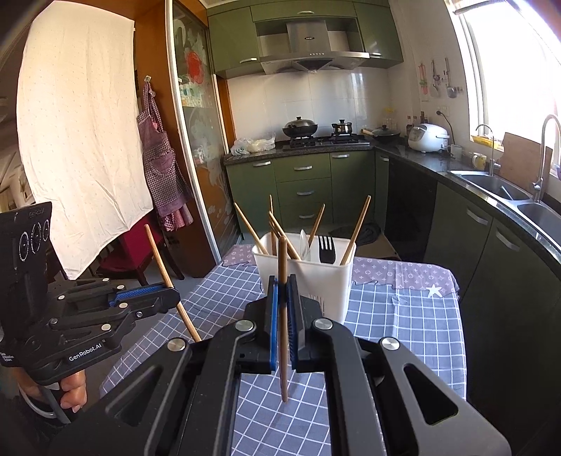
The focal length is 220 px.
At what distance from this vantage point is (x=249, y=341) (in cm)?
7.5

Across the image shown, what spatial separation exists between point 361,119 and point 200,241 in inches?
76.08

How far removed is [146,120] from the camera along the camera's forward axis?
101.0cm

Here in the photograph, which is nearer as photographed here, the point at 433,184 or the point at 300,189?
the point at 433,184

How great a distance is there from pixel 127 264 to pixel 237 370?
1.45 meters

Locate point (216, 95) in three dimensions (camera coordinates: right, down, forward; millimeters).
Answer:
(-554, -1217, 1602)

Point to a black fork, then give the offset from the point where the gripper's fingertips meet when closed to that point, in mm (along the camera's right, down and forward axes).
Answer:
(327, 249), offset (72, -9, 189)

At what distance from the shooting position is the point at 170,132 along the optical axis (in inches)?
42.70

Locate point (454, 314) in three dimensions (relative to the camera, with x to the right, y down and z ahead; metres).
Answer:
(0.336, 0.159, 0.288)

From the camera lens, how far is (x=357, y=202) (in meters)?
1.84

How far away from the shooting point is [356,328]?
0.33m

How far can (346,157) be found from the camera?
1.64 m

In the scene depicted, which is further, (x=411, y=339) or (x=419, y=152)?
(x=419, y=152)

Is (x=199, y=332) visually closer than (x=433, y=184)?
Yes

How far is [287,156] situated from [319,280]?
1542 millimetres

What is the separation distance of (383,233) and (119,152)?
201.1cm

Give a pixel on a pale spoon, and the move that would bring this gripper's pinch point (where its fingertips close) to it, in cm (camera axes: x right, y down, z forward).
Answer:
(304, 246), offset (3.8, -1.4, 20.1)

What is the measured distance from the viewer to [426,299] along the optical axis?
34.5cm

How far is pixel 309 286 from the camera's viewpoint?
29.3 cm

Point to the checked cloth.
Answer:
(414,323)
